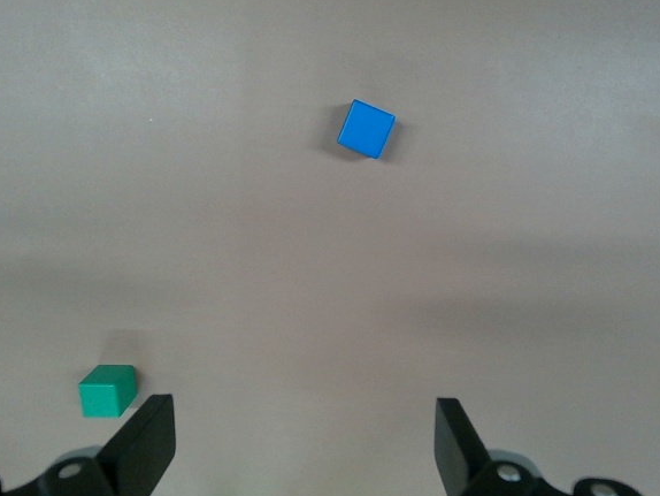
Operator: Please compare the spot at pixel (x=331, y=116) and the spot at pixel (x=366, y=447) and say which is nearer to the camera.
Robot: The spot at pixel (x=331, y=116).
Operator: Tell me the distance from the camera to the spot at pixel (x=233, y=204).
Robot: Approx. 21.9 inches.
Operator: Tell me the distance from the camera to the spot at pixel (x=110, y=406).
Robot: Approx. 22.7 inches.
Operator: I'd like the distance from the camera to the spot at pixel (x=74, y=111).
Robot: Approx. 20.8 inches.
Operator: Do you think the spot at pixel (x=461, y=383) or the spot at pixel (x=558, y=151) is closer to the camera?
Robot: The spot at pixel (x=558, y=151).
